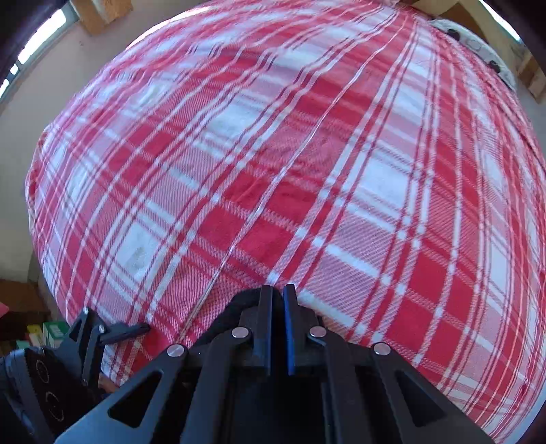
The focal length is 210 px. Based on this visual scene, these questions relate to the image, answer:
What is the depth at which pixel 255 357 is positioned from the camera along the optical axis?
0.216ft

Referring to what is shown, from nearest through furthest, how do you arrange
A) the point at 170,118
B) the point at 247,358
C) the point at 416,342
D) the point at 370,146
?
the point at 247,358, the point at 416,342, the point at 370,146, the point at 170,118

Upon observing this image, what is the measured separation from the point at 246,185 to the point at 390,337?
16.4 cm

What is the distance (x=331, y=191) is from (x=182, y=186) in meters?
0.132

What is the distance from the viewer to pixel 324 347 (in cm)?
6.8

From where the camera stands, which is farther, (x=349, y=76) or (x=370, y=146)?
(x=349, y=76)

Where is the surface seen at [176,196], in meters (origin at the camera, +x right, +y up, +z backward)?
(-0.091, 0.035, -0.176)

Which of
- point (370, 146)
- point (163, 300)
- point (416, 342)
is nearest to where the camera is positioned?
point (416, 342)

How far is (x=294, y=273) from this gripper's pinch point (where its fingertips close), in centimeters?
2.0

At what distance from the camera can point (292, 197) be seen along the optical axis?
164 millimetres

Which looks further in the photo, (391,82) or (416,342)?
(391,82)

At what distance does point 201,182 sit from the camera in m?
0.179

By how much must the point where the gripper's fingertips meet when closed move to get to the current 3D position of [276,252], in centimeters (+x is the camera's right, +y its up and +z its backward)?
(-0.1, 2.4, -2.0)

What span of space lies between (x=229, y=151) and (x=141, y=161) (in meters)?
0.105

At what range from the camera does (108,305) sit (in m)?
0.153

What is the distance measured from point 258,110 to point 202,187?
0.344 ft

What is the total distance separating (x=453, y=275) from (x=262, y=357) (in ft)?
0.530

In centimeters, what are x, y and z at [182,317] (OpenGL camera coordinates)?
(-7.7, -6.8, -15.0)

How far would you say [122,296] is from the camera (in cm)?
15.5

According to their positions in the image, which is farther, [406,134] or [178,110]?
[178,110]

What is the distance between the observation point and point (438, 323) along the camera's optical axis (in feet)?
0.370

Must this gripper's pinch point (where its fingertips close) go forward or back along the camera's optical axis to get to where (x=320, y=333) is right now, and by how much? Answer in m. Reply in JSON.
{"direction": "back", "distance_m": 0.054}

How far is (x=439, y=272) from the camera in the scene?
12.6cm

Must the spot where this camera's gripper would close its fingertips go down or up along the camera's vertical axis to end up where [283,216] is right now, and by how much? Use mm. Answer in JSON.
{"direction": "up", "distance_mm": 50}

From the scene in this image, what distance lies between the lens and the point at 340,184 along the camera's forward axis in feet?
0.531

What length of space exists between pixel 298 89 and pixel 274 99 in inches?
1.30

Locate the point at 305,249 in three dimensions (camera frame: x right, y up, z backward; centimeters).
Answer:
(2.1, -1.1, -14.6)
